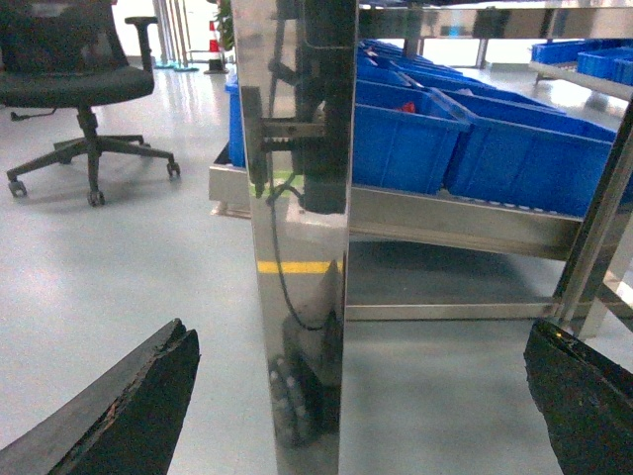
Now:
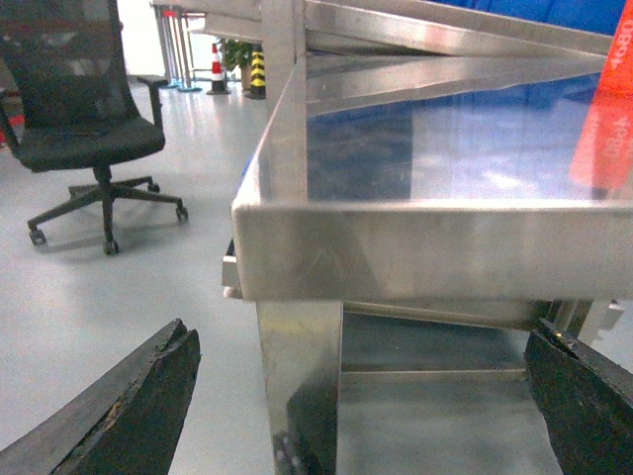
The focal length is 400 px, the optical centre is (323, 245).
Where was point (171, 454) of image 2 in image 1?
on the gripper
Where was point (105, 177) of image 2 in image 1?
[89, 123]
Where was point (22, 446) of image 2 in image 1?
on the gripper
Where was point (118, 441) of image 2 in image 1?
on the gripper
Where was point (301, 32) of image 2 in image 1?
out of view
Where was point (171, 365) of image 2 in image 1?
on the gripper
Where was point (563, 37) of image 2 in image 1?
out of view
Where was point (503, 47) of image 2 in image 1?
out of view
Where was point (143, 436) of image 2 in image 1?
on the gripper
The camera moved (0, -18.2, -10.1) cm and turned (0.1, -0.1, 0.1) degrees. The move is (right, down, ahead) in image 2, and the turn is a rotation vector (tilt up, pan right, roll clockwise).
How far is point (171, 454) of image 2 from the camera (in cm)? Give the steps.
In image 1: it moves with the camera, so can't triangulate
Depth ≈ 8.8 cm
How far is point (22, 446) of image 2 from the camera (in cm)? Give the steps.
In image 1: it moves with the camera, so can't triangulate
Depth ≈ 6.0 cm
